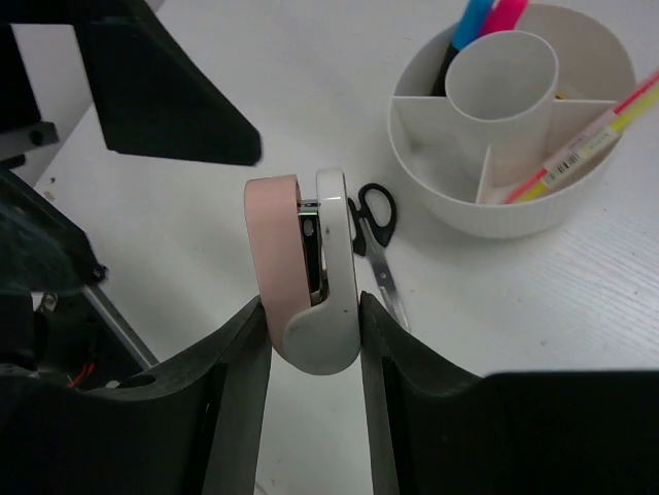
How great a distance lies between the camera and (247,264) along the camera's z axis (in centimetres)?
41.4

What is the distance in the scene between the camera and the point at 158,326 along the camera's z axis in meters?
0.439

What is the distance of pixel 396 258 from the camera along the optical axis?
355 mm

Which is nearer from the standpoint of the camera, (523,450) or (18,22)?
(523,450)

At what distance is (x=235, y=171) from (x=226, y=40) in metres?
0.194

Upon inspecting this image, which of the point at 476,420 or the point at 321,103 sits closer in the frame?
the point at 476,420

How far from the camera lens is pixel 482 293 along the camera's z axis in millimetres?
321

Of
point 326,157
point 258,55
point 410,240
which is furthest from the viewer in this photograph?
point 258,55

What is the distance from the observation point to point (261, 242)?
4.78 inches

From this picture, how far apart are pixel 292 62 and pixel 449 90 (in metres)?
0.272

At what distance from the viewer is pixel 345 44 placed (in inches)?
17.32

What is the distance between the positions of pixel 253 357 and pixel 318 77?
1.309ft

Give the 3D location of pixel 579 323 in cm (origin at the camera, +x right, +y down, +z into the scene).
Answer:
(17.8, 5.2, 29.0)

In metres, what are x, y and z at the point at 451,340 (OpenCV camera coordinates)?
(0.095, 0.071, 0.321)

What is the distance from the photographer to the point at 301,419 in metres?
0.351

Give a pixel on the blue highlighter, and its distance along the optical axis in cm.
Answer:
(472, 19), 26.5 cm

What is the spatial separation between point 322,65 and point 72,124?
438mm

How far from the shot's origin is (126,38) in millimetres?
153
